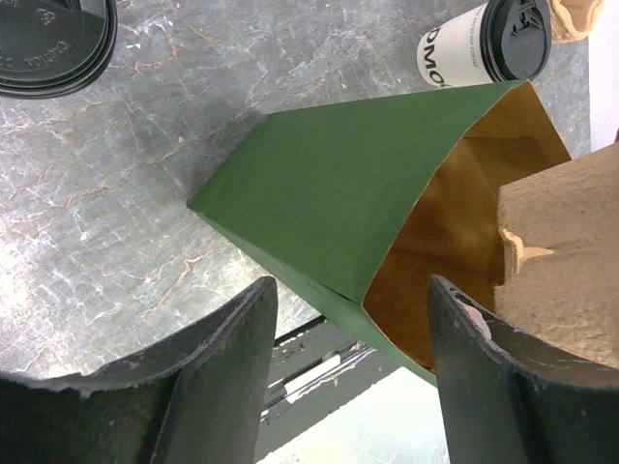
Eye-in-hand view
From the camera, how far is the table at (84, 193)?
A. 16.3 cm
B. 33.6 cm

B.

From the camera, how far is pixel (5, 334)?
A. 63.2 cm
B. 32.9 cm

B.

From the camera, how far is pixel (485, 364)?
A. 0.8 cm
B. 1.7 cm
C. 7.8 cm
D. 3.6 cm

C.

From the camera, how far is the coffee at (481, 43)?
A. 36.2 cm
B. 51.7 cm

A.

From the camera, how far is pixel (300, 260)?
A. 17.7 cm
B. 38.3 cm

A.

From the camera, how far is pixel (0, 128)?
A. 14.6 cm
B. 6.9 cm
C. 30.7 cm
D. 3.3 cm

C.

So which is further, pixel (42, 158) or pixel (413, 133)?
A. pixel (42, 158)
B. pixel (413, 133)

A.

